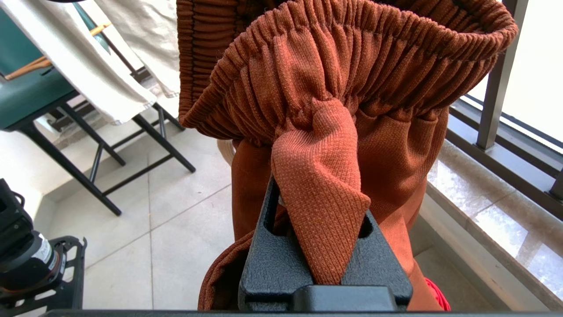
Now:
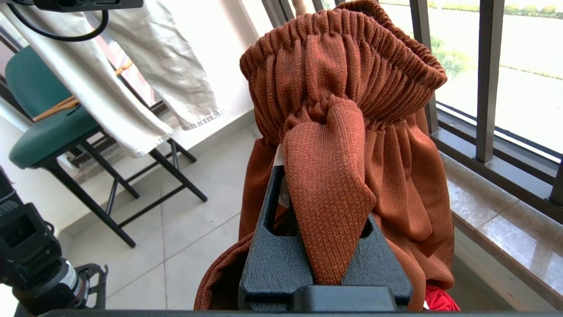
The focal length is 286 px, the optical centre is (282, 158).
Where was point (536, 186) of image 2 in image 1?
[538, 178]
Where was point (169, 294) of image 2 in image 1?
[155, 264]
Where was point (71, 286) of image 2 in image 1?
[45, 260]
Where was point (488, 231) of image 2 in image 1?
[481, 221]
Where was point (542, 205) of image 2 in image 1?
[540, 197]
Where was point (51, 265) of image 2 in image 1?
[22, 239]
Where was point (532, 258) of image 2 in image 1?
[523, 250]
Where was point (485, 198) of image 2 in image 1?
[481, 186]
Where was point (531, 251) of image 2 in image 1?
[523, 243]
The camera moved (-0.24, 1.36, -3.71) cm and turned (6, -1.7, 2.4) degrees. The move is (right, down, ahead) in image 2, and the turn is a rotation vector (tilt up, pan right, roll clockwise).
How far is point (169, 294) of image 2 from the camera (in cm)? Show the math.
Same point in image 1: (155, 264)
Lens distortion: small
With the camera's turn undone = (155, 264) rotated by (-6, 1.7, -2.4) degrees = (165, 303)
Shift in y = 303 - 294 = 9 px, too small to triangulate
Depth ≈ 106.7 cm
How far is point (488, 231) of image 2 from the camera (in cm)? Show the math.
Same point in image 1: (481, 221)
Lens distortion: small
With the camera's turn undone = (481, 221) rotated by (-6, 1.7, -2.4) degrees = (503, 246)
Shift in x = 503 - 488 = 15 px
Pixels from centre = 503 - 282 = 221 px
Depth = (focal length · move right - pixels from centre · move ahead) / shift = (286 · (-0.24) - 221 · (-3.71)) / 15 = (-68.64 - (-819.91)) / 15 = 751.27 / 15 = 50.1 cm
